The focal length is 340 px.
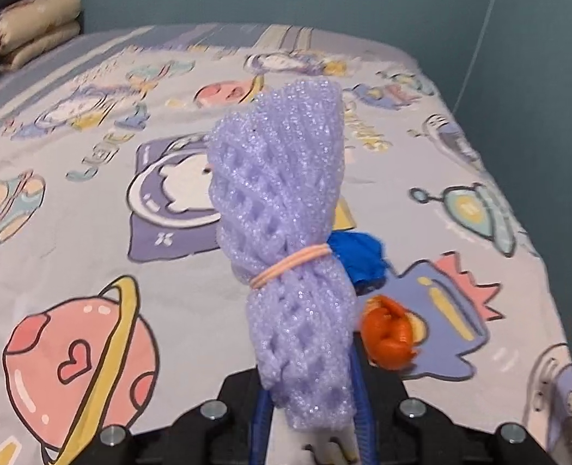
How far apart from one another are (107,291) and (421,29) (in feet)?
5.356

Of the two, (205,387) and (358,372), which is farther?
(205,387)

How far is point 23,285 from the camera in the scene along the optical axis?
0.894ft

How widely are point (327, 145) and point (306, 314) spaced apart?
61 mm

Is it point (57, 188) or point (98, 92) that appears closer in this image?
point (57, 188)

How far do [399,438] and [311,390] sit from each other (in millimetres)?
32

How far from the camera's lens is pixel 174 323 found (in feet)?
0.872

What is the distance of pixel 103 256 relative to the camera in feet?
1.027

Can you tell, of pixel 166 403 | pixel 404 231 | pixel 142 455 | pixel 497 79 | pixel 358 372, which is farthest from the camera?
pixel 497 79

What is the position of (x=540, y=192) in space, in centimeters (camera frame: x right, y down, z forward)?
(75.7, -14.2, 78.9)

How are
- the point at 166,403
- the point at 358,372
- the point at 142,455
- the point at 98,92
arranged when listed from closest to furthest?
1. the point at 142,455
2. the point at 358,372
3. the point at 166,403
4. the point at 98,92

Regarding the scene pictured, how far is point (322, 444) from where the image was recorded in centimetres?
19.8

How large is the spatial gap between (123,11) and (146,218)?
171.4 centimetres

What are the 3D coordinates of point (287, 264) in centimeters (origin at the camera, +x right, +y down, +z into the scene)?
(0.1, 1.0, 10.7)

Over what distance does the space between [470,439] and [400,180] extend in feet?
1.383

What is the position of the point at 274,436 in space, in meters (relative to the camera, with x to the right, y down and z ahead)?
(-0.010, 0.140, 0.201)

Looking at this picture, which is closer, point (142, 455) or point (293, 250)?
point (142, 455)

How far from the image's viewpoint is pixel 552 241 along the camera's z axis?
0.705m

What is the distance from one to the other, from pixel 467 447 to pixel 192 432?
0.067 metres

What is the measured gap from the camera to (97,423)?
190mm

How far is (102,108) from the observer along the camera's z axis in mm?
573

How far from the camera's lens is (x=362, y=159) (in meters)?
0.475

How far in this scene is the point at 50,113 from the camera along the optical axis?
1.884 feet
